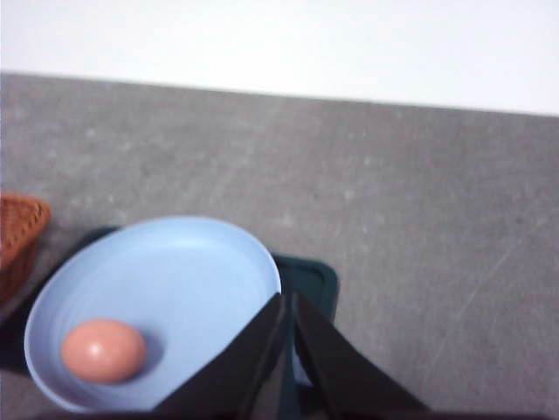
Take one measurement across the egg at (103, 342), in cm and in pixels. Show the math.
True size ≈ 4.4 cm
Opposite edges: (103, 318), (103, 383)
Size in the image = 383 - 318 = 65 px
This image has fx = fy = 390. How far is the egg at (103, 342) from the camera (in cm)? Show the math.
Distance = focal length · true size / size in the image = 390 · 4.4 / 65 = 26.4 cm
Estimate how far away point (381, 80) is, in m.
0.67
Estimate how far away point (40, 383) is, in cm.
26.5
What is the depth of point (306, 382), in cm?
8.8
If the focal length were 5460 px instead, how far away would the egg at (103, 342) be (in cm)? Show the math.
Distance = focal length · true size / size in the image = 5460 · 4.4 / 65 = 369.6 cm
